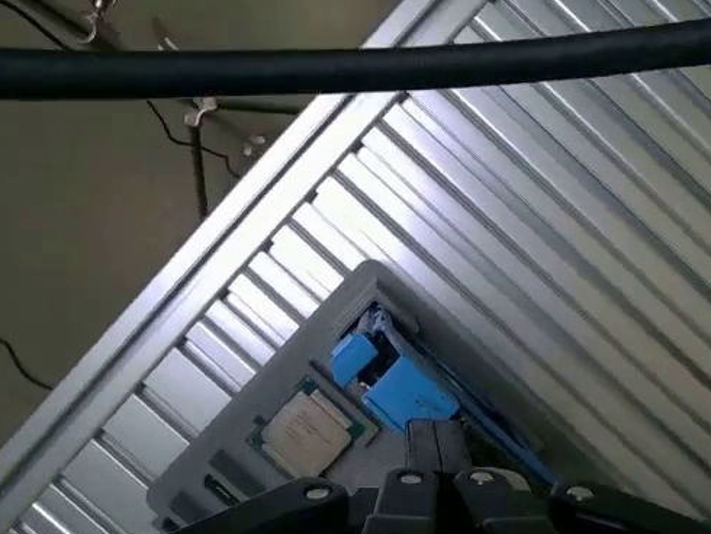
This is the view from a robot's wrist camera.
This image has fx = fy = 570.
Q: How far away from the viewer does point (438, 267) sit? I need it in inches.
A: 13.6 inches
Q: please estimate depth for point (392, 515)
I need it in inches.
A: 3.6 inches
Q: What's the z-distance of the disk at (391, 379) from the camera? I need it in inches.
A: 7.3 inches
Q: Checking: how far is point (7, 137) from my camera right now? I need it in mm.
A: 1252 millimetres
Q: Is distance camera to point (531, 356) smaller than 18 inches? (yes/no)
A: yes
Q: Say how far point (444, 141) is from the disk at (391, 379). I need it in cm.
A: 19.9 centimetres
